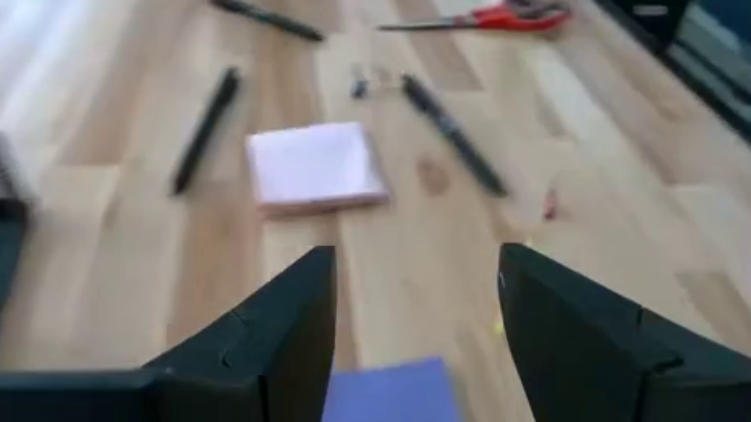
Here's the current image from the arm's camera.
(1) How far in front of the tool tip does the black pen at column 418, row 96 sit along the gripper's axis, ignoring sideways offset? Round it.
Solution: About 30 cm.
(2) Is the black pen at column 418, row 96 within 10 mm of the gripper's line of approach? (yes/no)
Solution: No.
